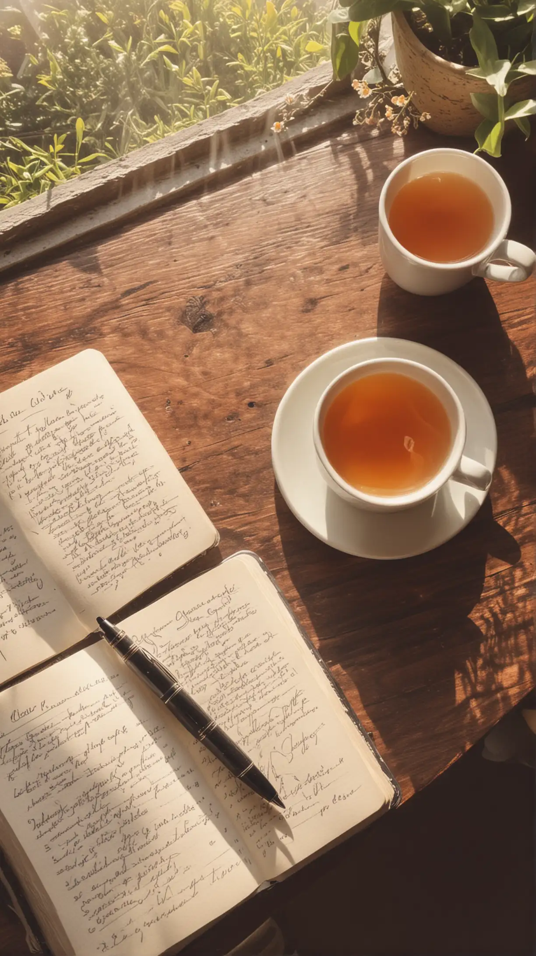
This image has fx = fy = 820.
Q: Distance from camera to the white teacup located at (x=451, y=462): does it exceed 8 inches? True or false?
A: True.
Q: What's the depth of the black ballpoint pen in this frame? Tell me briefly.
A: The black ballpoint pen sits about 19.0 inches away.
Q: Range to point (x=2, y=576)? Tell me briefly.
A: Approximately 20.1 inches.
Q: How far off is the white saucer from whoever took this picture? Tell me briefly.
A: Estimated at 20.1 inches.
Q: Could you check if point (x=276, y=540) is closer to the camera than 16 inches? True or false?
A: False.
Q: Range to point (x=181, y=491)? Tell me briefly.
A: Roughly 20.6 inches.
